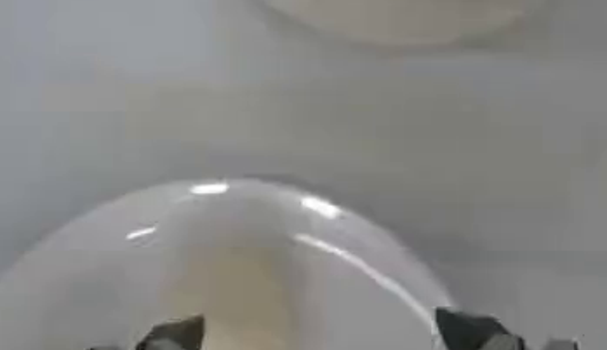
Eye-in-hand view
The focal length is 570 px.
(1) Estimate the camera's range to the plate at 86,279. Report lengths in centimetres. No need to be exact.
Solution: 31 cm
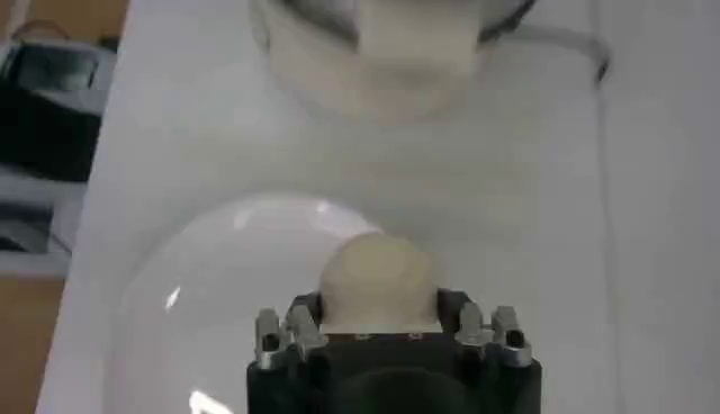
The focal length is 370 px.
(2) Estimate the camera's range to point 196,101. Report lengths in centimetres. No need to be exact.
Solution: 40 cm
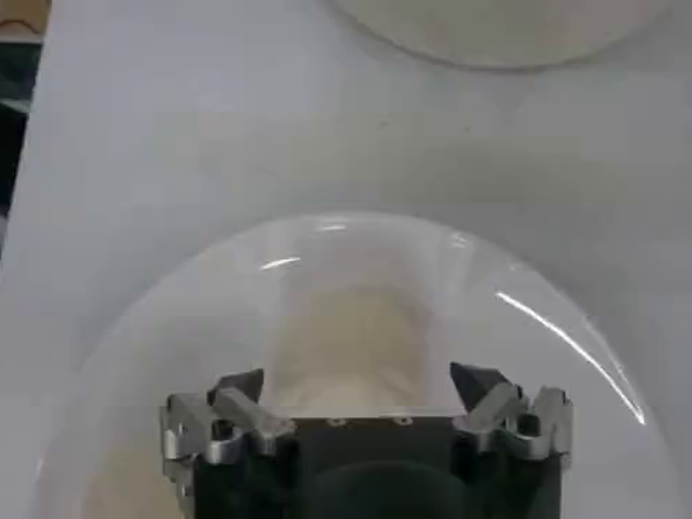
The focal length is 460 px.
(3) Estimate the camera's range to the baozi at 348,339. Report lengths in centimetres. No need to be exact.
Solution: 24 cm
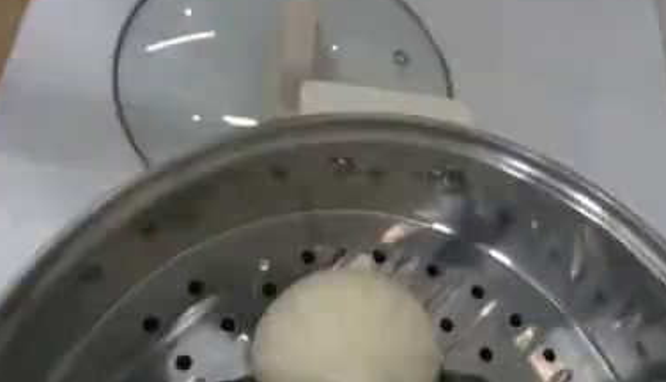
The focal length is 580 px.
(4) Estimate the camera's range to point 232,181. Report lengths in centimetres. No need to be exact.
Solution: 22 cm
